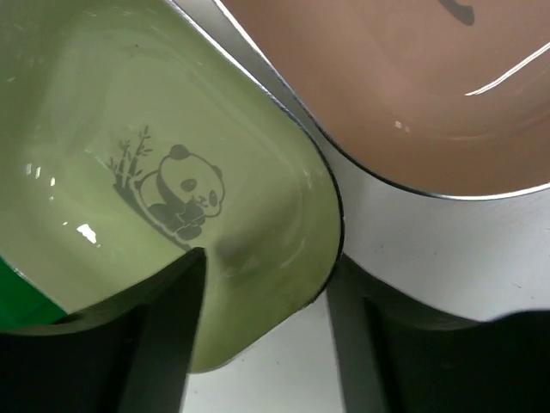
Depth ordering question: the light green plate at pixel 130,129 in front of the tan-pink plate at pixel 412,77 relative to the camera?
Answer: nope
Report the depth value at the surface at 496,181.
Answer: 9.2 cm.
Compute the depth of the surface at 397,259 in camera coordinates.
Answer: Approximately 14.5 cm.
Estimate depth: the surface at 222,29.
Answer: It's 12.2 cm away.
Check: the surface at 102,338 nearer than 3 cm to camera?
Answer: nope
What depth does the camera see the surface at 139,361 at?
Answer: I'd estimate 7.7 cm.
